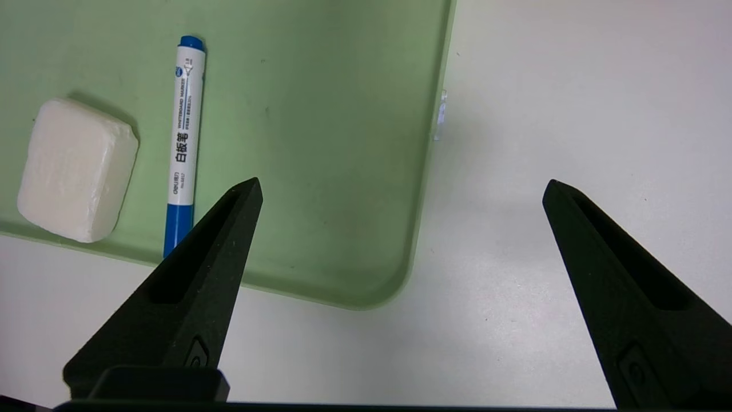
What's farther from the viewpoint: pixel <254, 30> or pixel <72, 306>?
Pixel <72, 306>.
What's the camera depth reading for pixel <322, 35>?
235 millimetres.
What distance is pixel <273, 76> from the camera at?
241 millimetres.
